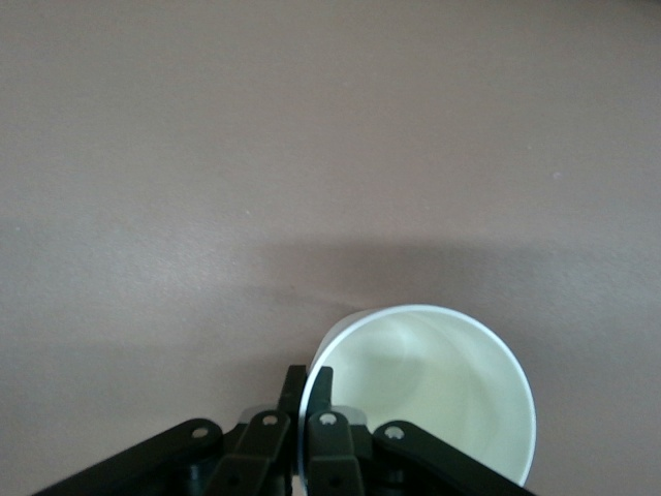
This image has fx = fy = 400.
(1) Quick one: how much further out is the point at (449, 113) than the point at (365, 423)? Reply in plain English.
Solution: Just about 3.9 in.
(2) What's the camera depth reading for the cup located at (434, 393)? Reply in plain English.
Solution: Close to 7.8 in.
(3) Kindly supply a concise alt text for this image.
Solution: Black gripper holding a white cup
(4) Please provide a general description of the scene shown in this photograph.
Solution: A black gripper grasps the rim of a white cup, which appears to be empty. The background is a plain, greyish-brown surface with a soft shadow near the cup.
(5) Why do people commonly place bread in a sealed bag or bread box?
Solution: It helps to keep the bread from drying out and becoming stale too quickly.
(6) Report the point-to-point distance between the point at (109, 166) and the cup located at (434, 393). Reply in plain English.
Solution: The distance is about 8.1 in.
(7) how much behind the point at (309, 389) is the point at (109, 166)
Reply in plain English.
Solution: 3.0 in.
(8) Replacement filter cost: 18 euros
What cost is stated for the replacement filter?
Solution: 18 euros
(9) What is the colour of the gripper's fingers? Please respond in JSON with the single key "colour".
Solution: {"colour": "black"}
